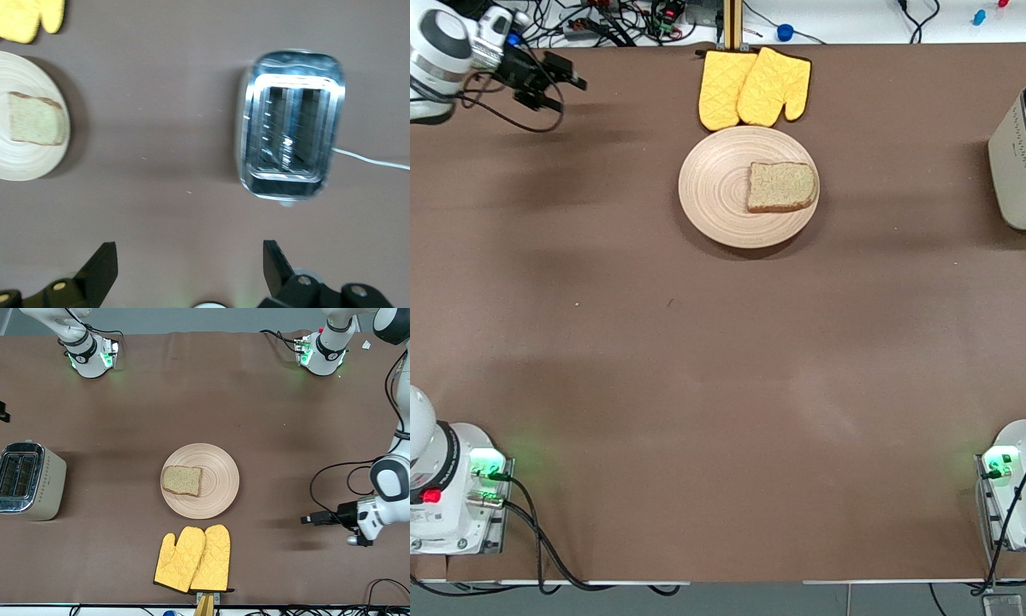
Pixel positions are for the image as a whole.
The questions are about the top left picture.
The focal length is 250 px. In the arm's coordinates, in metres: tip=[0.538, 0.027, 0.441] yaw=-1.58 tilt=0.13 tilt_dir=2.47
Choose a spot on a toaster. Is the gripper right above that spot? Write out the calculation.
Toaster: at (291, 125)
Going straight down, the gripper lands at: (214, 140)
Gap right in the picture ≈ 0.134 m
Gap up in the picture ≈ 0.051 m
Picture right, in the arm's axes = (cos(yaw), sin(yaw)) = (cos(-1.58), sin(-1.58)) = (-0.009, -1.000)
Picture up, in the arm's axes = (-sin(yaw), cos(yaw)) = (1.000, -0.009)
Move = gap right × picture right + gap up × picture up = 0.134 × (-0.009, -1.000) + 0.051 × (1.000, -0.009) = (0.050, -0.134) m
Goal = tip + move = (0.538, 0.027) + (0.050, -0.134) = (0.588, -0.107) m
Length of the move = √(0.050² + (-0.134)²) = 0.143 m
Lined up (within 0.02 m)? 0.143 ≥ 0.02, so no
